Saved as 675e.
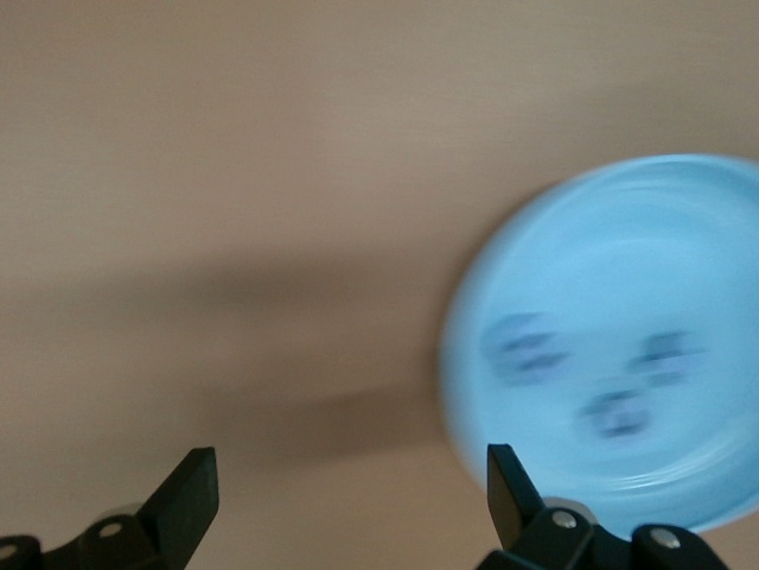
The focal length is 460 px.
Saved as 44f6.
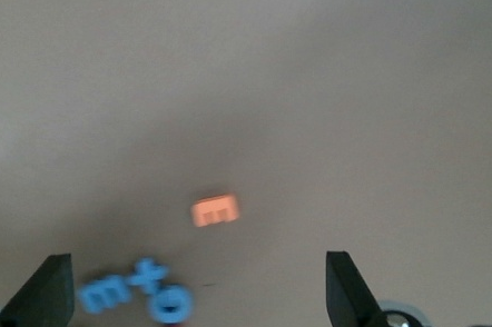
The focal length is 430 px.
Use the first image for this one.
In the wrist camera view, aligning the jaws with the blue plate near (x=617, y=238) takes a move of 0.128 metres right and 0.076 metres up.
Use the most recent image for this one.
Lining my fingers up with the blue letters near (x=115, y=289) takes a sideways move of 0.083 metres left.
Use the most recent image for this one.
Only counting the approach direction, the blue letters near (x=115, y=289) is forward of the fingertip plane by 0.187 metres.
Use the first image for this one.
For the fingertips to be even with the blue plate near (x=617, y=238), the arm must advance 0.071 metres.
